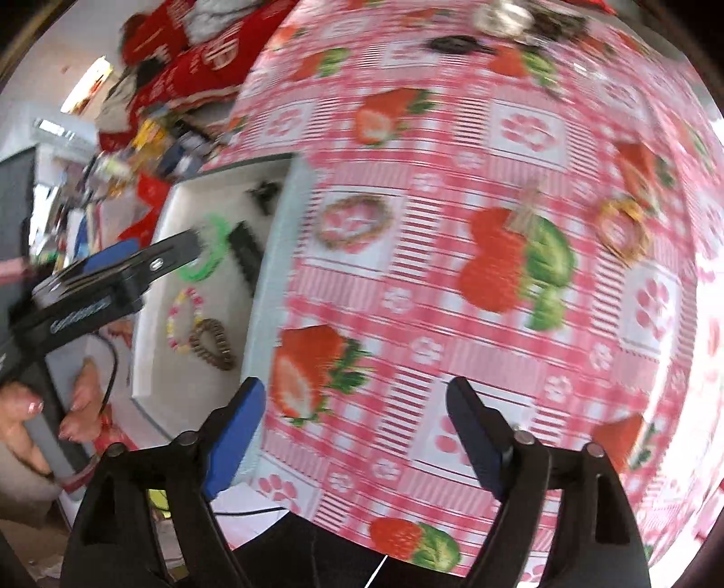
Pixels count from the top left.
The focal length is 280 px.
- Depth to point [377, 352], please. (in centimeters) Round it.
- 19 centimeters.
- Kindly provide the distance between point [146, 267] and point [377, 352]. (in centimeters) Round it.
- 15 centimeters.
- Which is further off, point [243, 238] or point [341, 473]?
- Point [243, 238].
- Do you think point [386, 238] or point [146, 267] is closer to the camera?
- Point [146, 267].
- Compute the depth of point [564, 209] in camera coordinates. (in centimeters) Round it.
- 15 centimeters.
- Tell me how far into the scene point [533, 132] sits, measured from the camera. (in centimeters) Round it.
- 16 centimeters.
- Give me the direct distance from point [386, 238] to point [564, 209]. (in centimeters) Round it.
- 14 centimeters.
